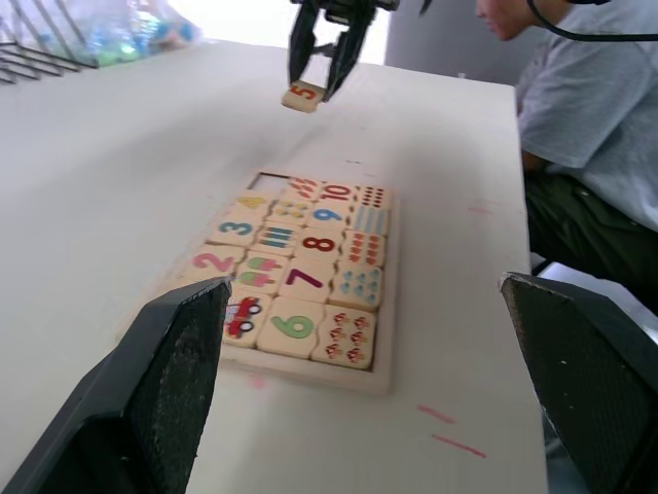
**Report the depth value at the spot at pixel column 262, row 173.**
around 13.7 inches

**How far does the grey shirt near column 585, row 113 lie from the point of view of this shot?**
around 28.9 inches

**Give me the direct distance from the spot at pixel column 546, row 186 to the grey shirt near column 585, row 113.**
around 6.4 inches

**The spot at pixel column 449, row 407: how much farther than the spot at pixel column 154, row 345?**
around 4.5 inches

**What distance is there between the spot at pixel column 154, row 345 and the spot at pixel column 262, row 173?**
around 11.6 inches

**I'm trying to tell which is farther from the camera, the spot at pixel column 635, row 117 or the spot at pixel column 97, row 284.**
the spot at pixel column 635, row 117

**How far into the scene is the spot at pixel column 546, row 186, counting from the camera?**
around 33.3 inches

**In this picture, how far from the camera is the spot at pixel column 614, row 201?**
around 31.1 inches

